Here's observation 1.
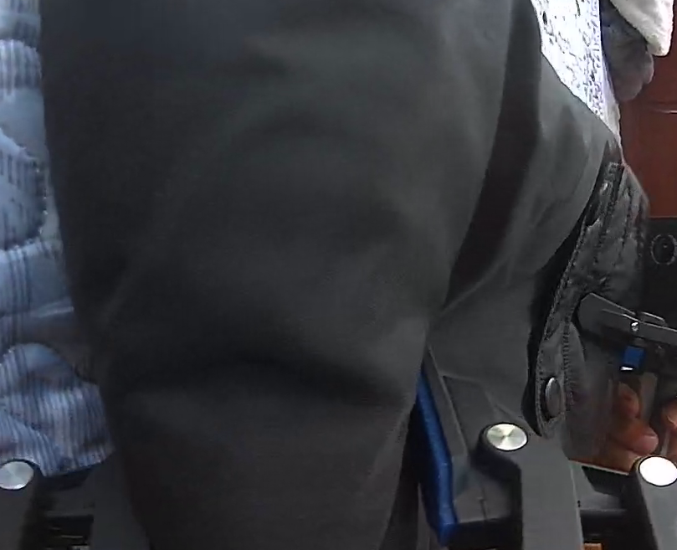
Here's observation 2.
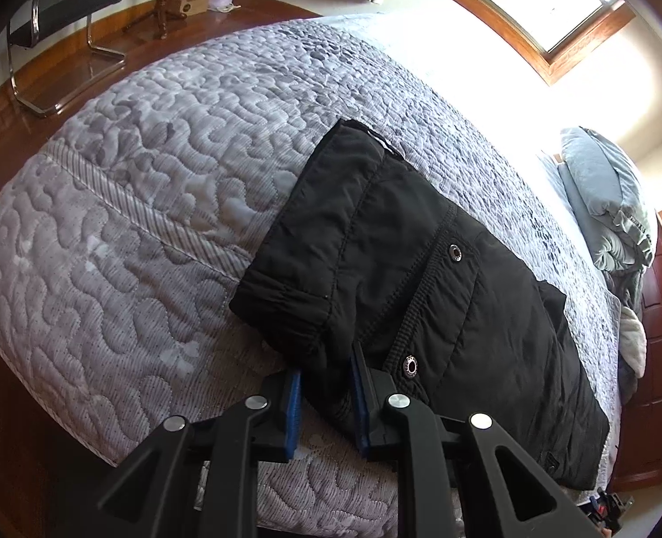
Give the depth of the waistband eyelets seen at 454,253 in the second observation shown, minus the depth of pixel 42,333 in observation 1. 7.1 cm
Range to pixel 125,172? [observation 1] 6.7 cm
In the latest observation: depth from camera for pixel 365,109 28.8 cm
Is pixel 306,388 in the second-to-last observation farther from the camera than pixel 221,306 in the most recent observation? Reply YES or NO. NO
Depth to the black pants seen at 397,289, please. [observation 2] 14.3 cm
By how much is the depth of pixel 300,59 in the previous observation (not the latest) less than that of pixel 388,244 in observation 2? 8.0 cm
